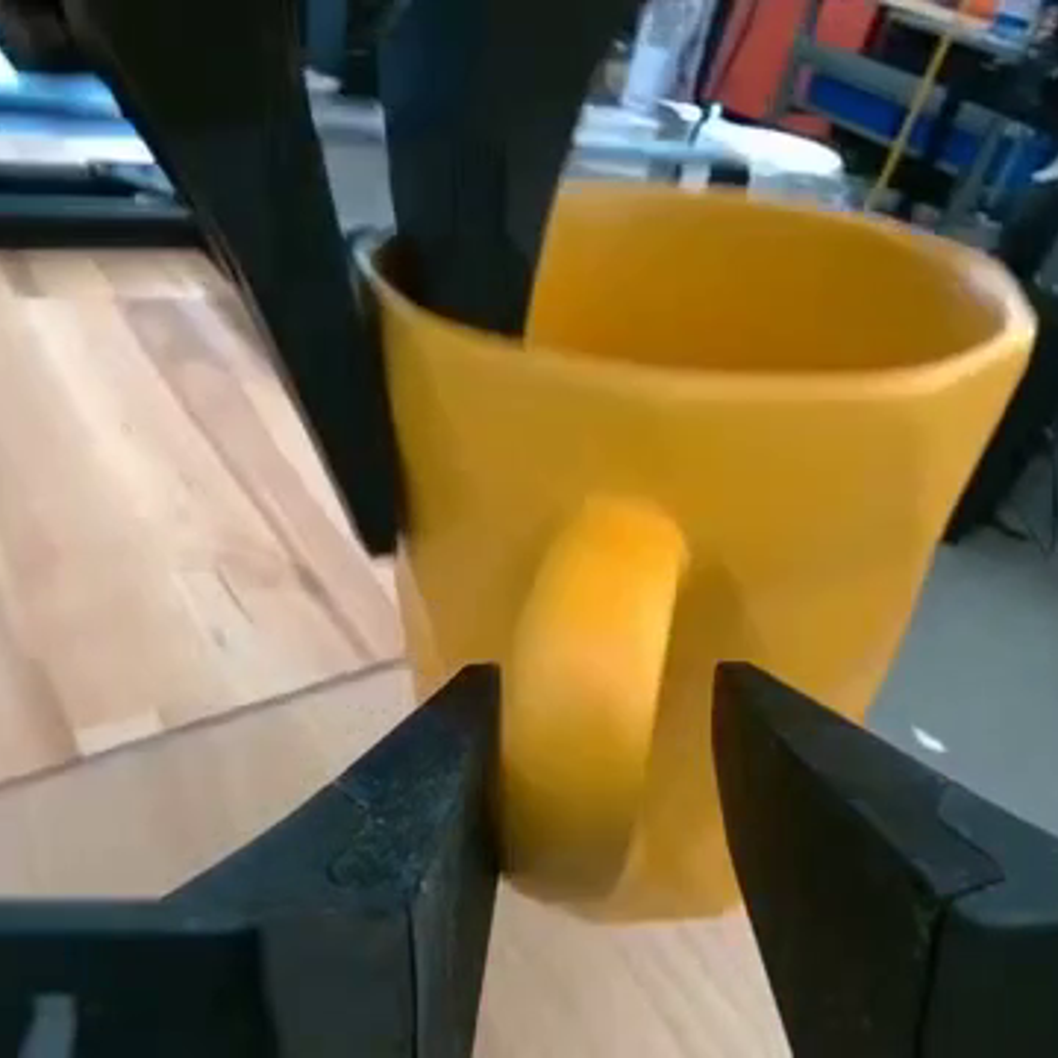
What would a ruler say the handle seen at (x=583, y=674) is, lengthwise?
0.042 m
Give me the range from the camera to the glossy yellow-orange mug.
0.101 m
To pick up the handle seen at (x=583, y=674), how wide is it across?
0.015 m
How far into the scene is the handle seen at (x=583, y=674), counting from the camera?
0.091 m
Measure the straight-line distance from the glossy yellow-orange mug seen at (x=689, y=459) to the handle seen at (x=583, y=674).
0.026 m
